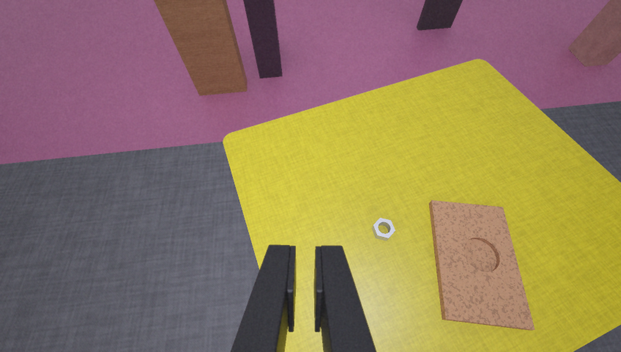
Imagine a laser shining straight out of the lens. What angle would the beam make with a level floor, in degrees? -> 60°
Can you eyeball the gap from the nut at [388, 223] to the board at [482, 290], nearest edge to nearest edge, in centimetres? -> 4.0 cm
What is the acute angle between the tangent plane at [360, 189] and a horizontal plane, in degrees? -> 0°
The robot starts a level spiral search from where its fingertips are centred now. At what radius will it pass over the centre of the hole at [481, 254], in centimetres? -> 17.1 cm
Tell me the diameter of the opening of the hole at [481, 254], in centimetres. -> 3.3 cm
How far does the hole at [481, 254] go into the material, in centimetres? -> 0.6 cm
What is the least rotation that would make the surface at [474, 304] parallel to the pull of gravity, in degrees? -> 90°
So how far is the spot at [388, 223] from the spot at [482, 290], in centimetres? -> 9.9 cm
